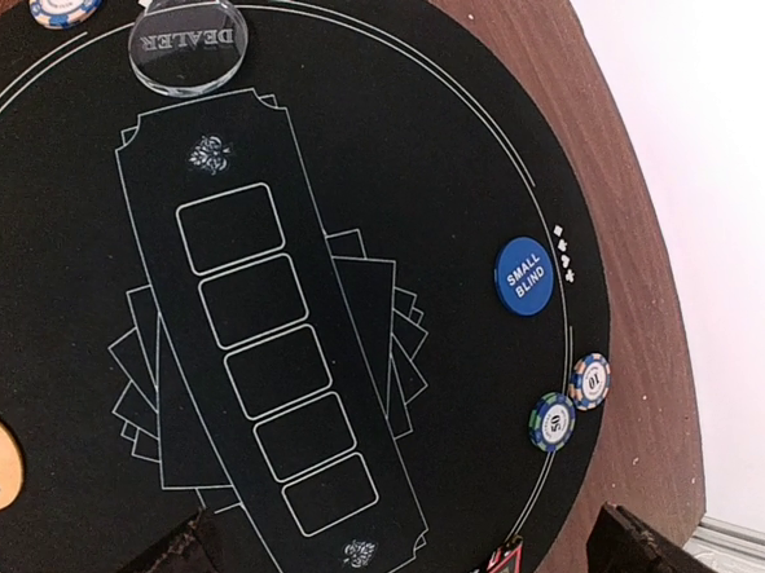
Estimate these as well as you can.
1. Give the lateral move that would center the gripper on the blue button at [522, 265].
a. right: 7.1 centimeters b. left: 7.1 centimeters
a
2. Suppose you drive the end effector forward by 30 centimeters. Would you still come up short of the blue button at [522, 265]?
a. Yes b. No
b
